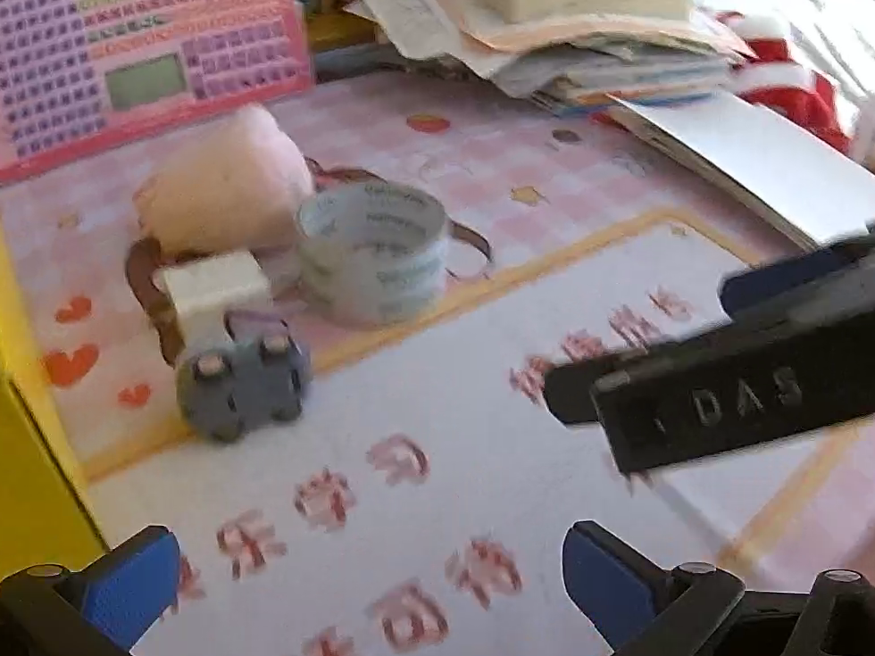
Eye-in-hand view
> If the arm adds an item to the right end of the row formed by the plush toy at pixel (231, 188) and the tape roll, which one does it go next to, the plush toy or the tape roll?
the tape roll
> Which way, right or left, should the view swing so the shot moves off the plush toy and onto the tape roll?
right
